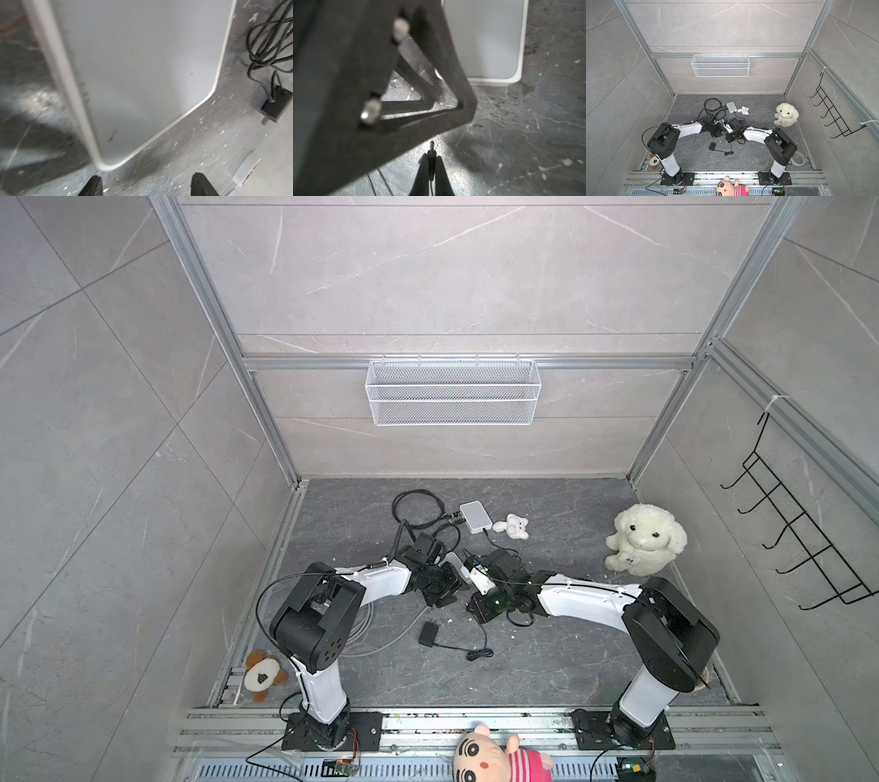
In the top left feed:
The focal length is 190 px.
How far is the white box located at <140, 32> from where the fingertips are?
7.5 centimeters
